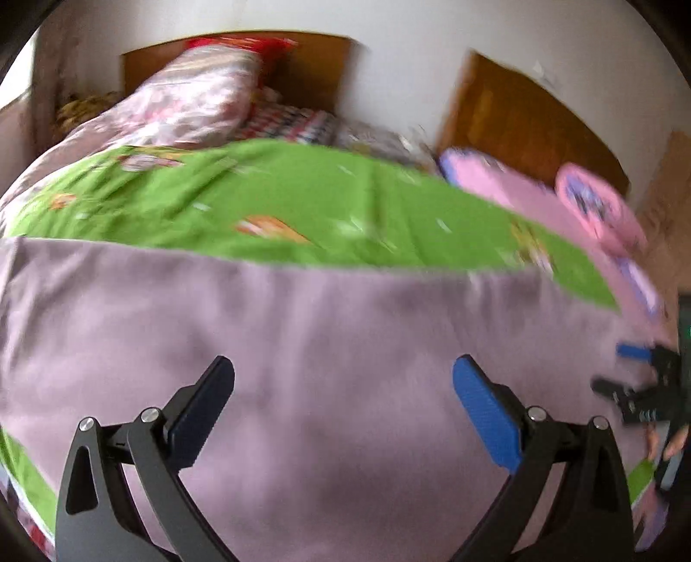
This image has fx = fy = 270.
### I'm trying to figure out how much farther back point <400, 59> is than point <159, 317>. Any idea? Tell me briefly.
I'd say 85.8 centimetres.

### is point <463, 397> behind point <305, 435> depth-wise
No.

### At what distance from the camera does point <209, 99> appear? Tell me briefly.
Close to 72.8 centimetres.

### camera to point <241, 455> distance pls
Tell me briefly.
11.6 centimetres, roughly.

